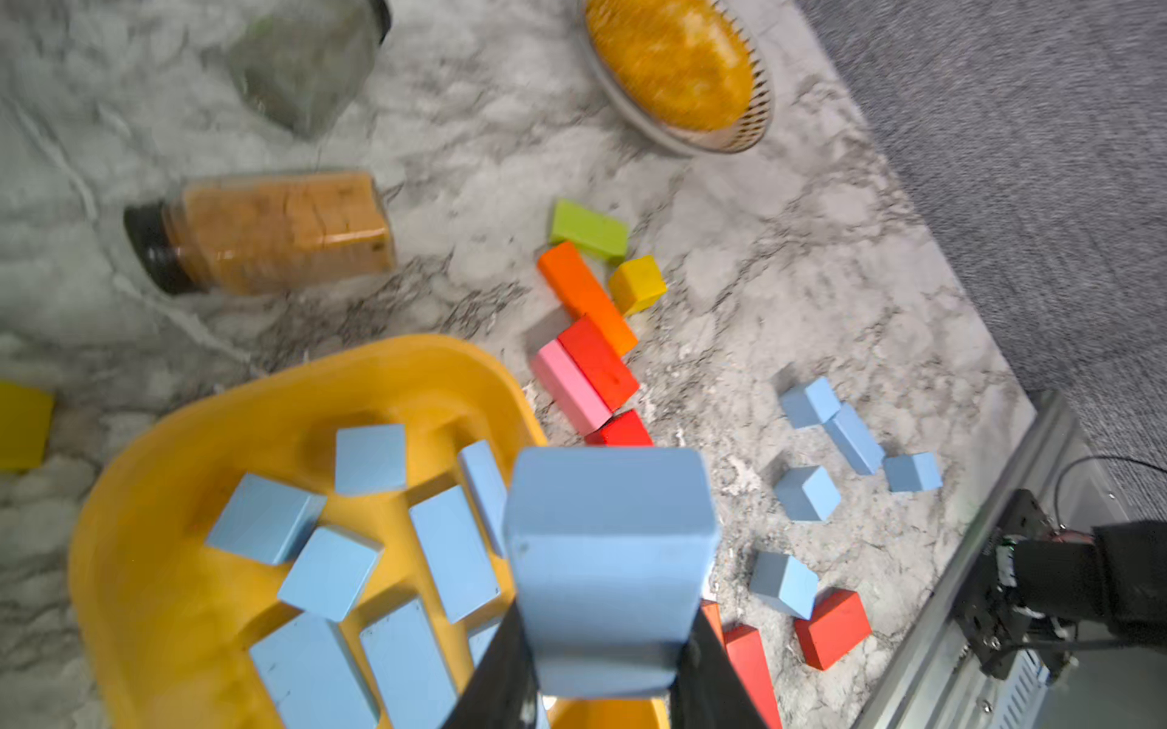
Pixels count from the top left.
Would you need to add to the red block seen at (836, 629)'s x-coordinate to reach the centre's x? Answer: No.
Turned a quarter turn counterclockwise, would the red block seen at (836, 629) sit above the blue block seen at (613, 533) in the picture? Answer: Yes.
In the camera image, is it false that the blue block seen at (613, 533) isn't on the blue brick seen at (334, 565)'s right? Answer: Yes.
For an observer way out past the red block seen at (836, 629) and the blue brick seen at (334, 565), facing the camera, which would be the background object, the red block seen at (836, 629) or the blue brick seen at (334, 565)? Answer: The blue brick.
